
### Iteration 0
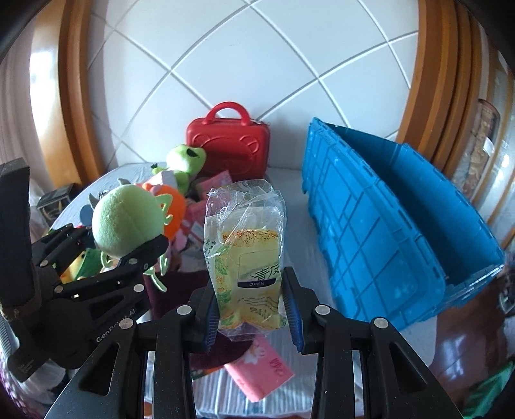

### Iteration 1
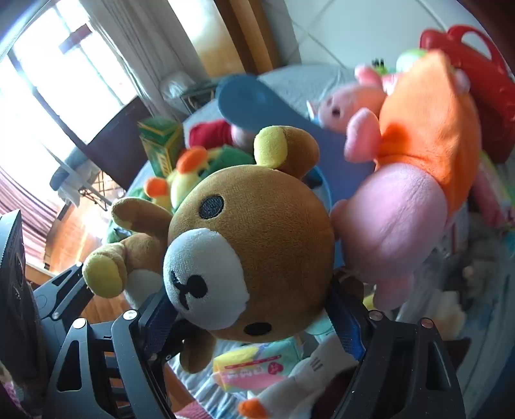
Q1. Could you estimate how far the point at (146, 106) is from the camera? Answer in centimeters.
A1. 111.4 centimeters.

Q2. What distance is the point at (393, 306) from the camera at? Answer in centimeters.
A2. 8.4 centimeters.

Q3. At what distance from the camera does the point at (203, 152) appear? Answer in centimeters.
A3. 22.3 centimeters.

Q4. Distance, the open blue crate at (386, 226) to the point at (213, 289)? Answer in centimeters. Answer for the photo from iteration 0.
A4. 23.2 centimeters.

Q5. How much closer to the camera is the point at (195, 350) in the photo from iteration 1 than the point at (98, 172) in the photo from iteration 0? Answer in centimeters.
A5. 66.2 centimeters.


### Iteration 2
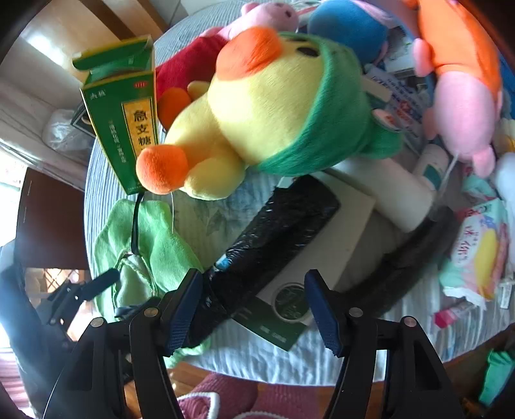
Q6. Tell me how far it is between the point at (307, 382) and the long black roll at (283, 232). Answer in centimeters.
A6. 15.8 centimeters.

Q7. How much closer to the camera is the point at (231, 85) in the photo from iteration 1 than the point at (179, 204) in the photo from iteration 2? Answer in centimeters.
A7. 4.7 centimeters.


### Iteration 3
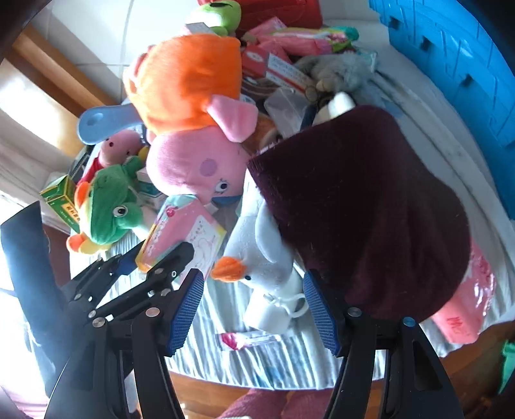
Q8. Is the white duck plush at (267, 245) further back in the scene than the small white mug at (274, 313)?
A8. No.

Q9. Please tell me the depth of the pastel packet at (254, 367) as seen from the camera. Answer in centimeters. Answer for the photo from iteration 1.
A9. 13.6 centimeters.

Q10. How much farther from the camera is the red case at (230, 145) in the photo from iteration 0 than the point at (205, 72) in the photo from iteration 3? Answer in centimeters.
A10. 50.2 centimeters.

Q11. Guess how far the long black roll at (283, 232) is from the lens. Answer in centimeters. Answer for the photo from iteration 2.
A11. 12.8 centimeters.

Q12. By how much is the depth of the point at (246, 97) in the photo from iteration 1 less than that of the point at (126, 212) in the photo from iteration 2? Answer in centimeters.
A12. 4.1 centimeters.

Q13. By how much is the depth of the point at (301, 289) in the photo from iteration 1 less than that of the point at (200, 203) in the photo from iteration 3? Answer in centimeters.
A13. 9.0 centimeters.

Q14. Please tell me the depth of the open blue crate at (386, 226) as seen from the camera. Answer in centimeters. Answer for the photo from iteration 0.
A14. 21.9 centimeters.

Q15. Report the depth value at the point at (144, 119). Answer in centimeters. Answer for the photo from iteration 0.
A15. 72.1 centimeters.

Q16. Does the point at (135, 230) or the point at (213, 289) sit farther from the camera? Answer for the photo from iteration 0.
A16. The point at (135, 230).

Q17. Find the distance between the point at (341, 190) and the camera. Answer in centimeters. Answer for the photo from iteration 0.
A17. 35.4 centimeters.

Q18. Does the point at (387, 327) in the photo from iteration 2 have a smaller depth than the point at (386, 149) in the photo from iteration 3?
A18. Yes.

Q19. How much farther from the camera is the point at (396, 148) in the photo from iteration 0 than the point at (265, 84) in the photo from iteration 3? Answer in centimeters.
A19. 36.2 centimeters.

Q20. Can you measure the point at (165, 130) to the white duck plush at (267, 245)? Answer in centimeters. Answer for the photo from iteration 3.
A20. 13.6 centimeters.

